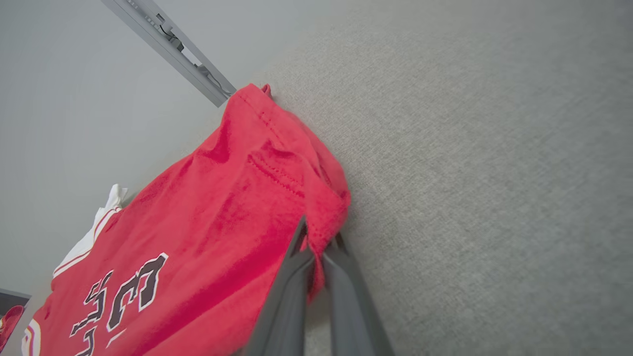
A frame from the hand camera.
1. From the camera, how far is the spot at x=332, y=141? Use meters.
about 0.16 m
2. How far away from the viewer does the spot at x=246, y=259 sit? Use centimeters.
about 13 cm
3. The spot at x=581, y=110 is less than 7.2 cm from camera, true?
no
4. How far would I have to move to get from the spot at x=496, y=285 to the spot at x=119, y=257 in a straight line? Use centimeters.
about 28 cm
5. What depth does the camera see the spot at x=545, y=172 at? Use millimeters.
about 87 mm
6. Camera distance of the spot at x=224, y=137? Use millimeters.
about 207 mm
